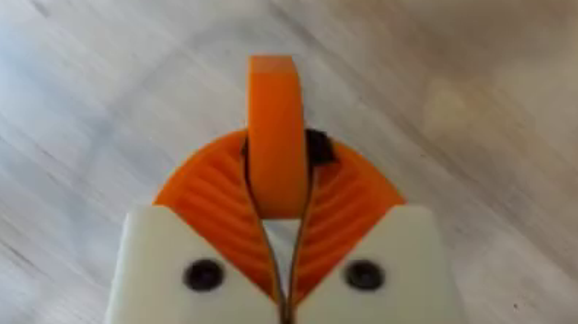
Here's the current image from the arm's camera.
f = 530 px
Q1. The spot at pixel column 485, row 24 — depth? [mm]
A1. 286 millimeters

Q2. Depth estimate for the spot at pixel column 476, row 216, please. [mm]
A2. 313 millimeters

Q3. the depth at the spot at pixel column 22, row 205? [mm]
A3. 304 millimeters

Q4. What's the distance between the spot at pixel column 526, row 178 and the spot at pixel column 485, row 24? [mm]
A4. 91 millimeters

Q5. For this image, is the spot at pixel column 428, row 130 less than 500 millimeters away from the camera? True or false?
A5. True

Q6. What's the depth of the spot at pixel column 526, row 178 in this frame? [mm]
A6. 308 millimeters

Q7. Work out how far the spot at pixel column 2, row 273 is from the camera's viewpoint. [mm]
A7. 313 millimeters

